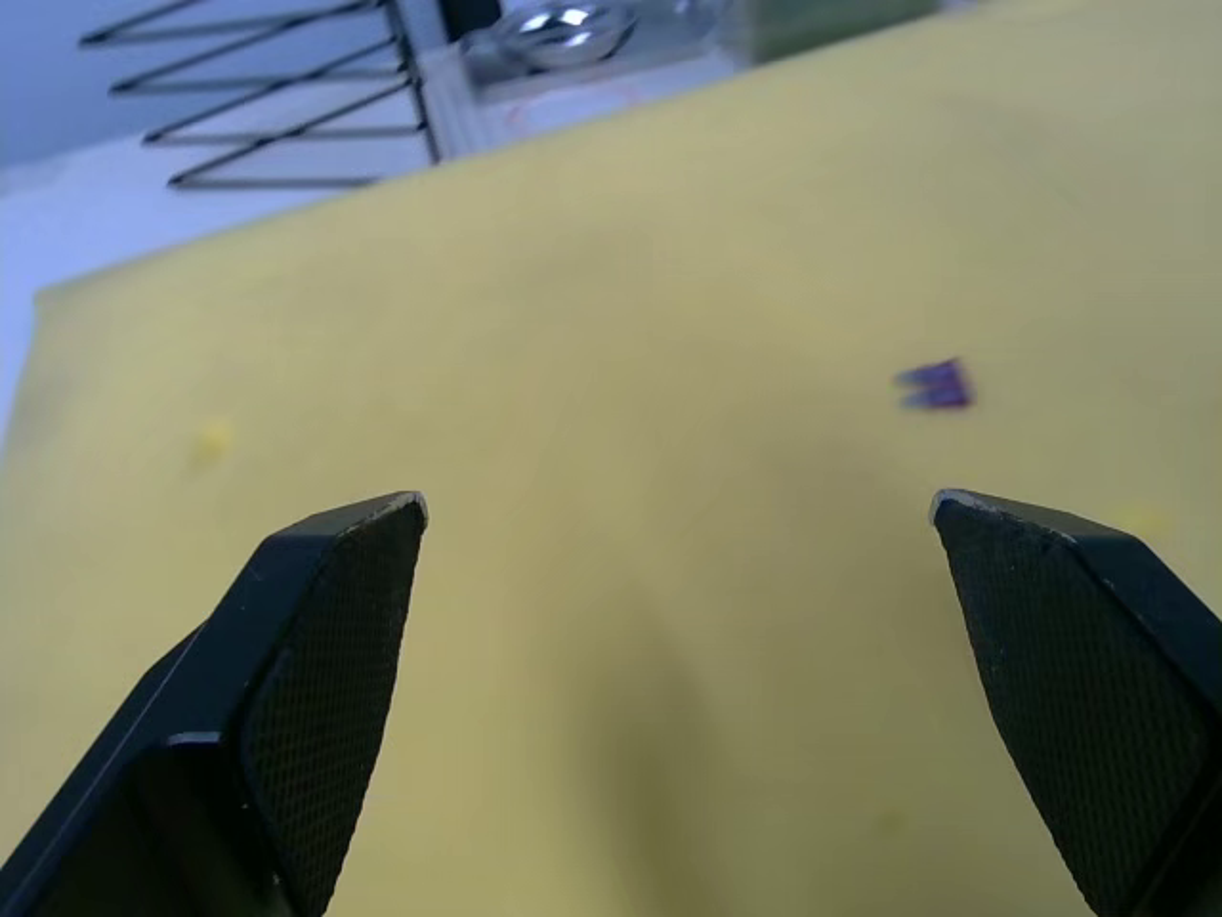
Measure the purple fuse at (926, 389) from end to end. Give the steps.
Physical size ~ 2.1 cm
Opposite edges: (903, 395), (968, 380)
Size in the image = sqrt((968 - 903)**2 + (395 - 380)**2) = 67 px
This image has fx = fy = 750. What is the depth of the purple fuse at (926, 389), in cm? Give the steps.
Depth = focal length * physical size / size in the image = 750 * 2.1 / 67 = 23.5 cm
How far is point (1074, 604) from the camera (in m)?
0.07
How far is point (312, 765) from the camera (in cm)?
6.6
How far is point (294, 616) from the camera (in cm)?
6.4
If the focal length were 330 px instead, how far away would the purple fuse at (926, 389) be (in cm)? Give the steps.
Depth = focal length * physical size / size in the image = 330 * 2.1 / 67 = 10.3 cm
